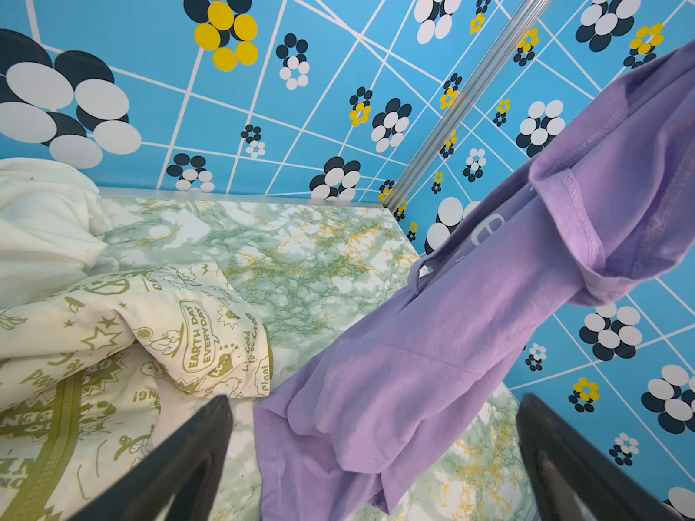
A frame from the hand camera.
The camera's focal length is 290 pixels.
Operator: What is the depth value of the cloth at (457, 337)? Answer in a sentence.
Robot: The z-distance from the camera to the cloth at (457, 337) is 225 millimeters.
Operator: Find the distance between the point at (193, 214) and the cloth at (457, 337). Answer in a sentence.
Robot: The point at (193, 214) and the cloth at (457, 337) are 497 millimeters apart.
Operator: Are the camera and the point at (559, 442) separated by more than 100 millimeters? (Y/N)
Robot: N
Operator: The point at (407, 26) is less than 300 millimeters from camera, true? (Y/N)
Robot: N
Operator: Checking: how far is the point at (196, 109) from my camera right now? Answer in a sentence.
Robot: Measured from the camera, the point at (196, 109) is 487 millimeters away.
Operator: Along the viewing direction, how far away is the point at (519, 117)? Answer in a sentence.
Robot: The point at (519, 117) sits 639 millimeters from the camera.
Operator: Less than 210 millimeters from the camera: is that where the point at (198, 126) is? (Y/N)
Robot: N
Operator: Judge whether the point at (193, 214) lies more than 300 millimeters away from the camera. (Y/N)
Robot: Y
